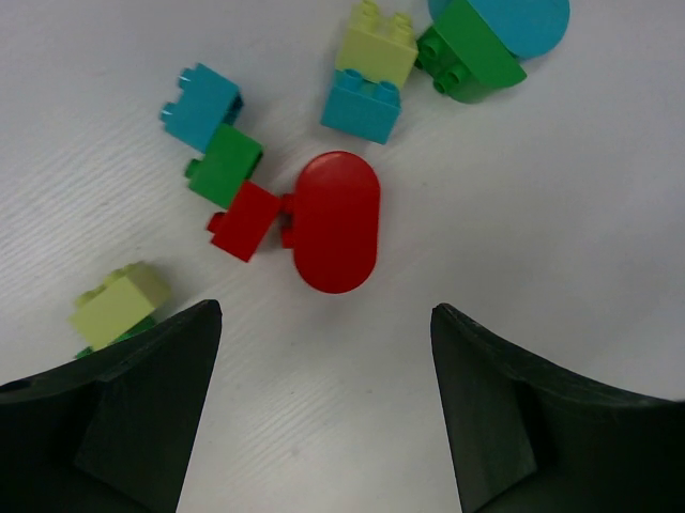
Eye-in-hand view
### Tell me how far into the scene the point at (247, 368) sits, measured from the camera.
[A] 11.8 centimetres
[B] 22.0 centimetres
[B]

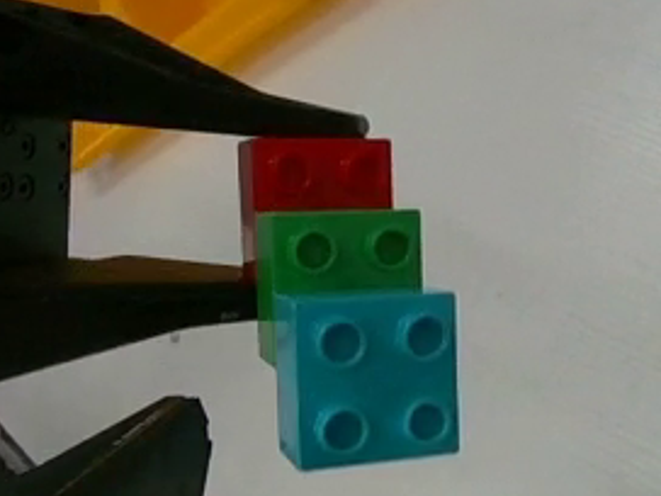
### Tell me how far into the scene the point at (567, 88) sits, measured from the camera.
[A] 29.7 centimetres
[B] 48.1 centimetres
[B]

